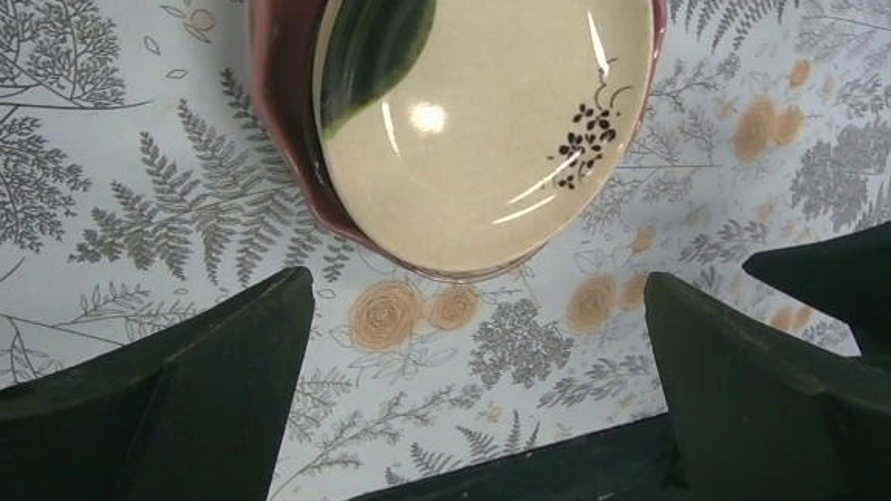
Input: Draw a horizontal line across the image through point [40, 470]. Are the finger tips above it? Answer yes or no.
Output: Yes
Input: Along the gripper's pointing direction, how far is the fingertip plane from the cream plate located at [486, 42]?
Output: 11.4 centimetres
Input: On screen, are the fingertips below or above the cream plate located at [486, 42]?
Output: Below
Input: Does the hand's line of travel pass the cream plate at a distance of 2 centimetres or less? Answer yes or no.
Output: Yes
